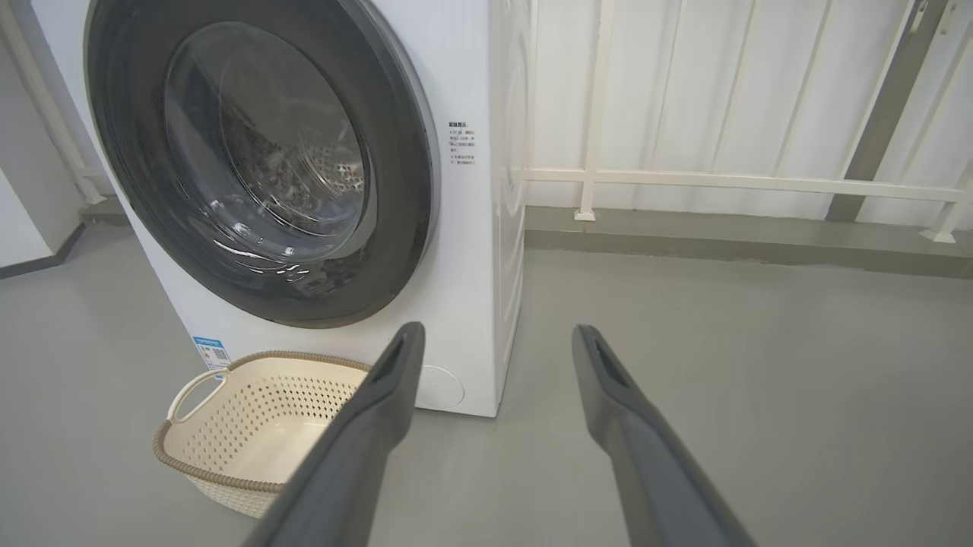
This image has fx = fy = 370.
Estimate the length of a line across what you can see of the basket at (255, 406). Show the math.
Actual span ~ 23.2 cm
Endpoints: (197, 486), (296, 352)
Span in pixels = sqrt((296 - 197)**2 + (486 - 352)**2) = 167 px
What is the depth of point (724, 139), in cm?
107.0
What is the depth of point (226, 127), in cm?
50.7
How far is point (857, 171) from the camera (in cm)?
96.2
